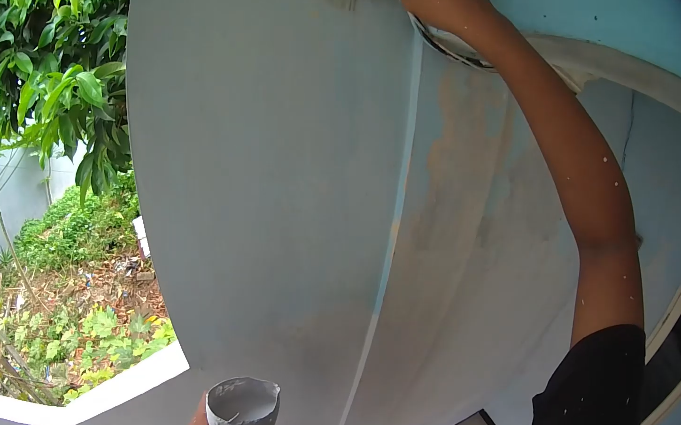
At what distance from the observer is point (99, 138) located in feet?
3.06

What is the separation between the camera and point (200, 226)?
383 mm

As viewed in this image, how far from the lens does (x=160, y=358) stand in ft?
1.83

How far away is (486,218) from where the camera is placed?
25.57 inches

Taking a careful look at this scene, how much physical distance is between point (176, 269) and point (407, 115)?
442mm

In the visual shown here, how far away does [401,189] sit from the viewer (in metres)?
0.49

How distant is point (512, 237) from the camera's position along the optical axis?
2.452 feet

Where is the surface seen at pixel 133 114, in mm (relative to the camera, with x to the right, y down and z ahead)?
(-255, -132, 280)

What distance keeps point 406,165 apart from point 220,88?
1.026ft

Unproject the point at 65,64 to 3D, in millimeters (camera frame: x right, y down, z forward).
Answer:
(-1769, -1075, 1055)

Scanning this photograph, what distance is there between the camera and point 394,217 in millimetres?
519

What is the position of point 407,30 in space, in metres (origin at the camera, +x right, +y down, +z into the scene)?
(0.110, -0.281, 0.374)

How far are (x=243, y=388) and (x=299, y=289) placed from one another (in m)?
0.23

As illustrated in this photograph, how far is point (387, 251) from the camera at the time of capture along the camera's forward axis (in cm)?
54.9

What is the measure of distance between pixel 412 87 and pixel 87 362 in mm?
1478

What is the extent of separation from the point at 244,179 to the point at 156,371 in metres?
0.54

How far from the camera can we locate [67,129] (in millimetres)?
766
